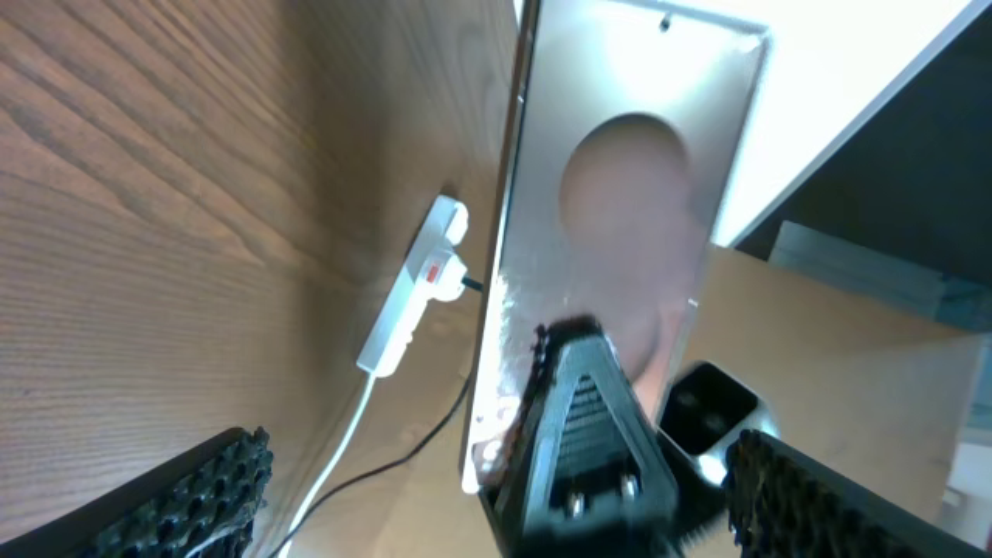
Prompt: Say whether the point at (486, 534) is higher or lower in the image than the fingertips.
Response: lower

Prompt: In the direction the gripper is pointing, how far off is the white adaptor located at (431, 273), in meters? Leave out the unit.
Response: 0.393

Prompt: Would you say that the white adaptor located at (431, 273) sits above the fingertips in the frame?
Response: yes

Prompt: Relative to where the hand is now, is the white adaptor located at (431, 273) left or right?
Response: left

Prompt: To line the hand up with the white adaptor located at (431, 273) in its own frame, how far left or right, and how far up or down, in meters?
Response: left 0.070 / down 0.148

